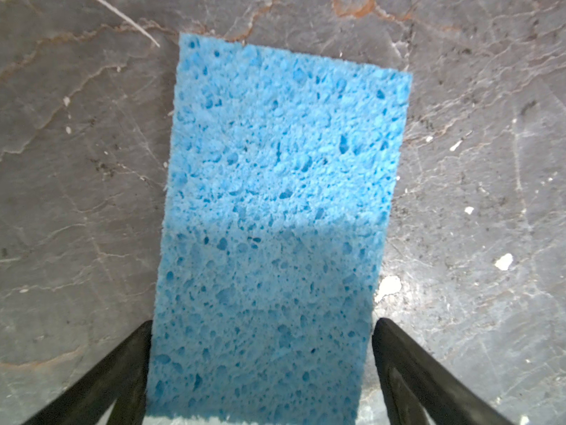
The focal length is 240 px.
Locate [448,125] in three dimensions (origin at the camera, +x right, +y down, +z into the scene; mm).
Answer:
(67, -33, 99)

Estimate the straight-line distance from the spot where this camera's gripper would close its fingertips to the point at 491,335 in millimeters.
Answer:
100

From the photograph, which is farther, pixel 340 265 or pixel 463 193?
pixel 463 193

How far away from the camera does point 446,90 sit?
9.7cm

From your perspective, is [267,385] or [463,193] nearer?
[267,385]

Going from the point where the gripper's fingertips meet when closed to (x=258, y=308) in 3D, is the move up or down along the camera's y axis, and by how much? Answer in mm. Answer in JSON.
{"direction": "up", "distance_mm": 18}

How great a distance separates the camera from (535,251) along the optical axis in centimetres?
11.1

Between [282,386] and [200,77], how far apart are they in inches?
3.81

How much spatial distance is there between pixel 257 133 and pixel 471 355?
0.128m

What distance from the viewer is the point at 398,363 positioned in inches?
3.30

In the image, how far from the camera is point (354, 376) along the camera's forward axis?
0.086m

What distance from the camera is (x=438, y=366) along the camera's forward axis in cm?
7.3

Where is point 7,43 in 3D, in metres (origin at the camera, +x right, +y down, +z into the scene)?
(-0.099, -0.057, 0.077)

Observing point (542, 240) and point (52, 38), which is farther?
point (542, 240)

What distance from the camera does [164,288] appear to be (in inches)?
2.95

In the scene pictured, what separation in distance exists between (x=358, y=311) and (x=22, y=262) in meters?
0.127

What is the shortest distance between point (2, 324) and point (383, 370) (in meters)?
0.148

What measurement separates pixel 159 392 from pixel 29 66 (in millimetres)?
117

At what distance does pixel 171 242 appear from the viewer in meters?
0.073

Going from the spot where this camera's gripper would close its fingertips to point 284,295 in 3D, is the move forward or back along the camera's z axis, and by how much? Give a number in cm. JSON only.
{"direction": "back", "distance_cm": 1.7}

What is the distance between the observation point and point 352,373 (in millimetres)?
86

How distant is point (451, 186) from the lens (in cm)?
10.2

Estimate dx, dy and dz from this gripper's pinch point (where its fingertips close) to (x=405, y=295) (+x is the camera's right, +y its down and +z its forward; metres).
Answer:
(0.059, -0.014, 0.010)

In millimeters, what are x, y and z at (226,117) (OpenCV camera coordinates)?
(-18, -28, 72)

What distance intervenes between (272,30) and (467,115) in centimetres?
8.4
